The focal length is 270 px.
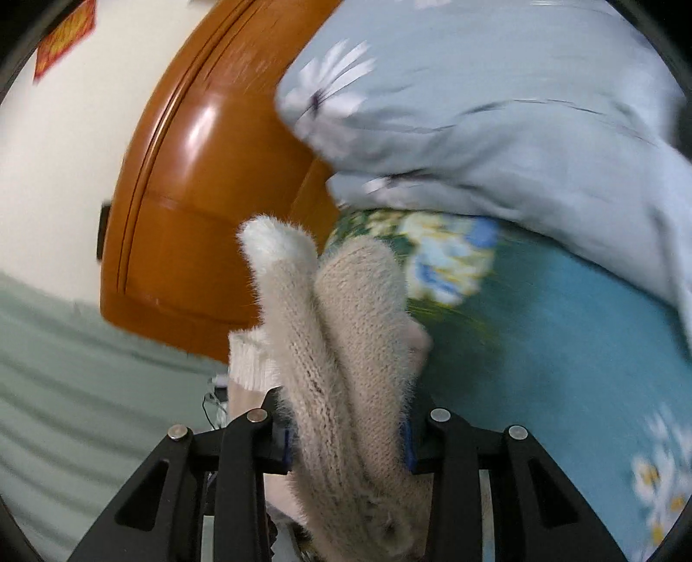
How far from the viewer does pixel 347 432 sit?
0.256 ft

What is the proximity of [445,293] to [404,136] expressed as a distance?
20.7 cm

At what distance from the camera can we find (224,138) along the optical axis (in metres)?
0.496

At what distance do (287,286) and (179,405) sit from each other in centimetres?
108.3

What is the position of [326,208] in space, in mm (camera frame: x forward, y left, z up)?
(663, 48, 224)

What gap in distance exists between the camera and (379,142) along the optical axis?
0.324 metres

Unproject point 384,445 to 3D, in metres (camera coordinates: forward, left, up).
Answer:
(0.075, -0.013, -0.049)

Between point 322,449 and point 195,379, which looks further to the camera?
point 195,379

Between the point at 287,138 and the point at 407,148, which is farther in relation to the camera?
the point at 287,138

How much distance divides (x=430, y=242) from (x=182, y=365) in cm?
89.8

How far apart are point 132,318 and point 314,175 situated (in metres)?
0.645

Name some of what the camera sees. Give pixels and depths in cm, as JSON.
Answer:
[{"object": "pale blue pillow", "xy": [498, 121], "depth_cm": 18.0}, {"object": "bed", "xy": [562, 346], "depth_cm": 17.2}, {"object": "orange wooden headboard", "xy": [195, 182], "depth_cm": 51.4}]

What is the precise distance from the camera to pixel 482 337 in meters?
0.254

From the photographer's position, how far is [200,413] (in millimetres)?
890

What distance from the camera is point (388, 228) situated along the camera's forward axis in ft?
1.467

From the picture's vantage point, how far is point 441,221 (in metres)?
0.344

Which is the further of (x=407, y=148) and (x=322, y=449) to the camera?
(x=407, y=148)

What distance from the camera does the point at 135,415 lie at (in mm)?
768
